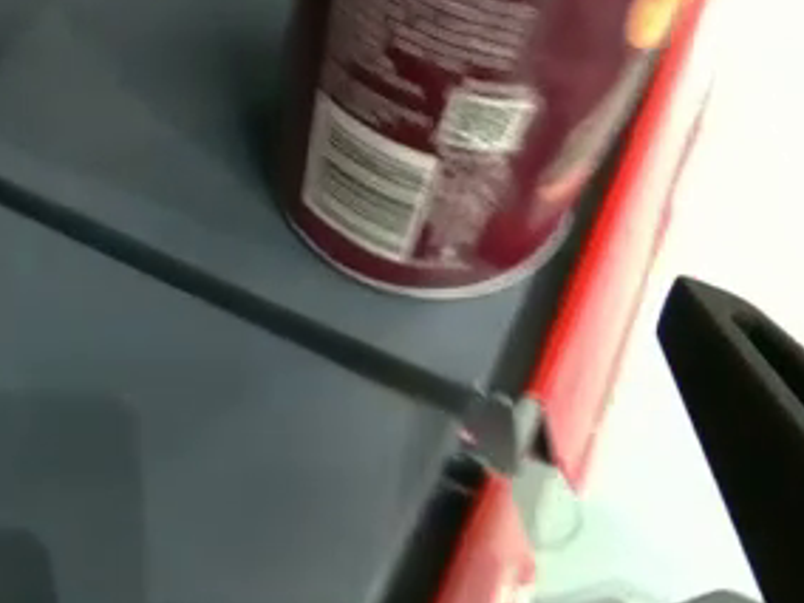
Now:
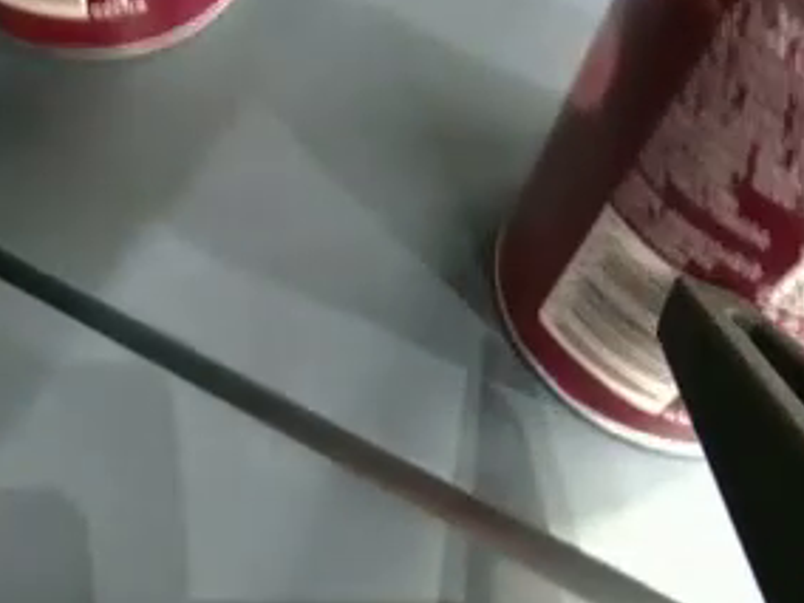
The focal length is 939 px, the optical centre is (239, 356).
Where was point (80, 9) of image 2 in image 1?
out of view
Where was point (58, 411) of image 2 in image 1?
out of view
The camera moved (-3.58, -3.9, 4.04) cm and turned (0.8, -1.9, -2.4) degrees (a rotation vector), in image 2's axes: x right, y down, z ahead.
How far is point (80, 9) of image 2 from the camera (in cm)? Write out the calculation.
Same point in image 1: out of view, so can't triangulate
Depth ≈ 19.4 cm
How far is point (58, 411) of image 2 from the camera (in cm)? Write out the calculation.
Same point in image 1: out of view, so can't triangulate
Depth ≈ 17.0 cm
